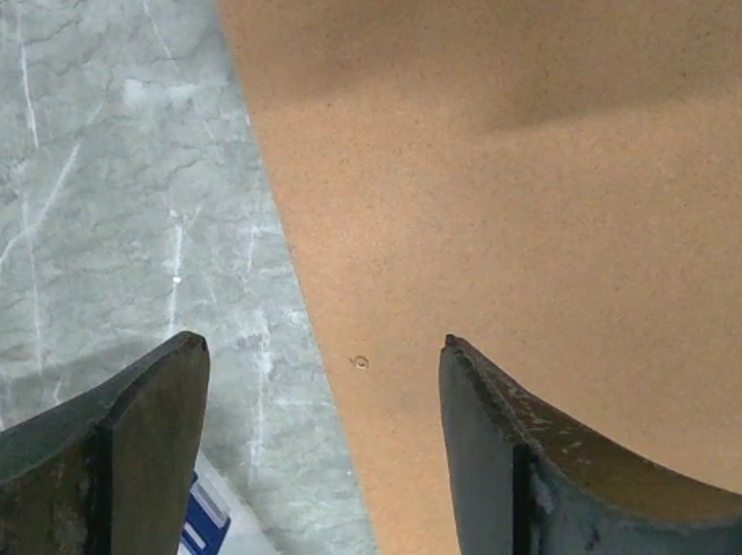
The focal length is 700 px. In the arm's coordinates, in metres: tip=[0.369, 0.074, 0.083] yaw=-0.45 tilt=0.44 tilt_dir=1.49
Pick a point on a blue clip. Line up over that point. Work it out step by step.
Blue clip: at (205, 518)
Where the gripper would land: (368, 220)
Error right in the image ~ -0.053 m
Error up in the image ~ -0.110 m
Image right, in the arm's axes = (cos(yaw), sin(yaw)) = (cos(-0.45), sin(-0.45)) = (0.900, -0.435)
Image up, in the arm's axes = (-sin(yaw), cos(yaw)) = (0.435, 0.900)
Move = error right * image right + error up * image up = -0.053 * (0.900, -0.435) + (-0.110) * (0.435, 0.900) = (-0.096, -0.076) m
Target = tip + move = (0.369, 0.074) + (-0.096, -0.076) = (0.273, -0.002) m
Distance to move = sqrt((-0.096)**2 + (-0.076)**2) = 0.122 m
Lined up already (within 0.02 m)? 0.122 >= 0.02, so no
